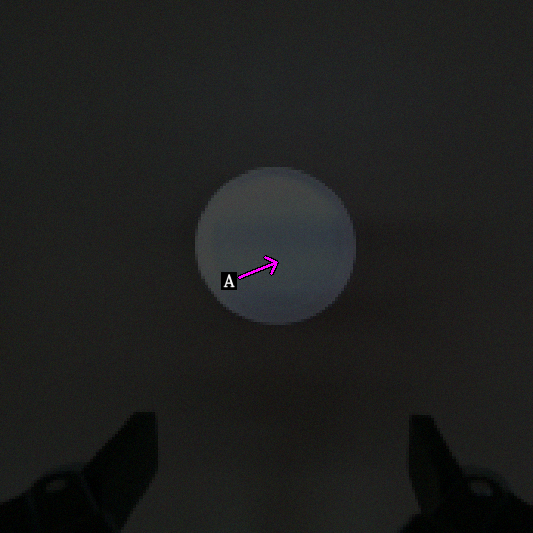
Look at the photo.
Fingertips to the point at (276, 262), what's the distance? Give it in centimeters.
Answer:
Close to 36.3 centimeters.
